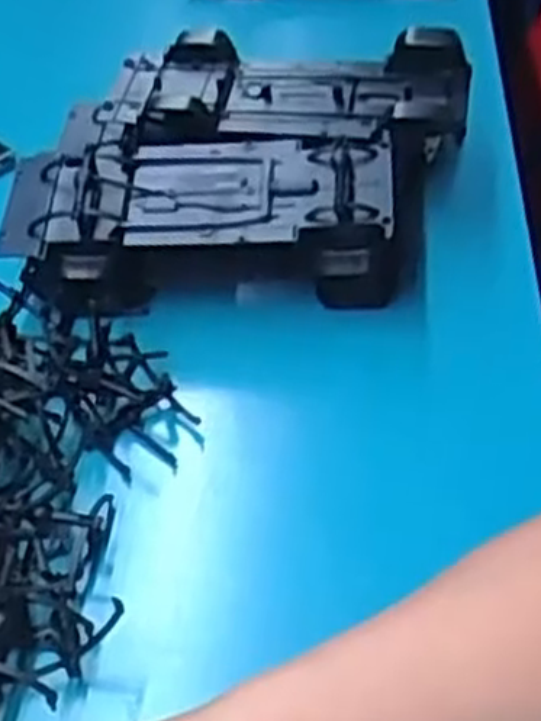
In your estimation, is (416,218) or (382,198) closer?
(382,198)

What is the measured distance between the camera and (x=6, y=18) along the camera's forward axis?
90.4 centimetres

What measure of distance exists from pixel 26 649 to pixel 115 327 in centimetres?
17.6

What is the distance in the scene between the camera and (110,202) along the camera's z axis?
54.1 cm

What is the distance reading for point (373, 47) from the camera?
835 millimetres

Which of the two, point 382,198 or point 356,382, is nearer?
point 382,198

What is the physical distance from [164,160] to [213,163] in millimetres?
25

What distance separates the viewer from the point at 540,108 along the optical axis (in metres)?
1.417

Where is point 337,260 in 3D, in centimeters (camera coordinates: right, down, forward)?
(3.1, -4.7, 52.4)

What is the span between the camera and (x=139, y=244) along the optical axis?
1.707 feet

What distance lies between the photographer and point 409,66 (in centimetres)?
58.1

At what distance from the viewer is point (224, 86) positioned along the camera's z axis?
0.589 meters

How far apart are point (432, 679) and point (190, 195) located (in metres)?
0.277

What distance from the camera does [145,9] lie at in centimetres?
82.1

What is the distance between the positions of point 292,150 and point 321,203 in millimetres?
42

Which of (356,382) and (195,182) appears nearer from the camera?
(195,182)

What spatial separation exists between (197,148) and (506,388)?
0.688 feet

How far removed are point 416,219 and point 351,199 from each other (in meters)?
0.072

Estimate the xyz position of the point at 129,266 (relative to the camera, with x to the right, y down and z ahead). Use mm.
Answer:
(-68, -46, 528)

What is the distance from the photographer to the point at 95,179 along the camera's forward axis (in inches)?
21.16

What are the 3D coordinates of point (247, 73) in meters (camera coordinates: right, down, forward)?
(-0.013, -0.154, 0.591)
